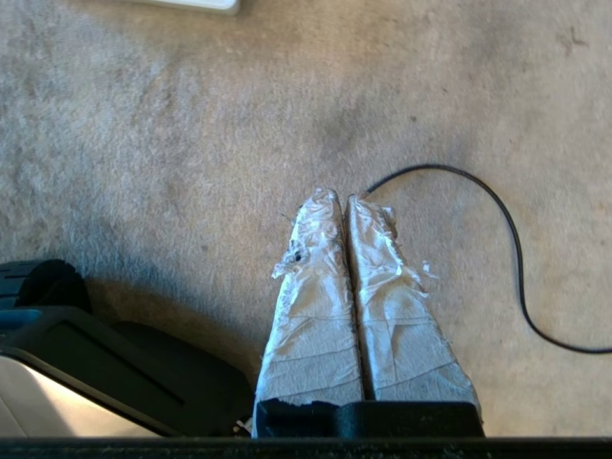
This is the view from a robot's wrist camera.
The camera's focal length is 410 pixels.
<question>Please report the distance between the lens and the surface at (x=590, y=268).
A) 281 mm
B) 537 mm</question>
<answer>B</answer>
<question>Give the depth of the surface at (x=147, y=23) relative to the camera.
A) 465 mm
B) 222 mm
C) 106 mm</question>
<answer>A</answer>
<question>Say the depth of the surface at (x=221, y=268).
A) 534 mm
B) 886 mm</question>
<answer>A</answer>
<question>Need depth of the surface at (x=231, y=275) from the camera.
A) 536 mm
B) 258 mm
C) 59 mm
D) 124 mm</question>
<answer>A</answer>
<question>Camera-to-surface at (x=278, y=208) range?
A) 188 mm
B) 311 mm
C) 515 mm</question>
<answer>C</answer>
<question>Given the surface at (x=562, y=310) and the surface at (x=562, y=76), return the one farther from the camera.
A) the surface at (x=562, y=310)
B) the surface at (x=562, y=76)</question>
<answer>A</answer>
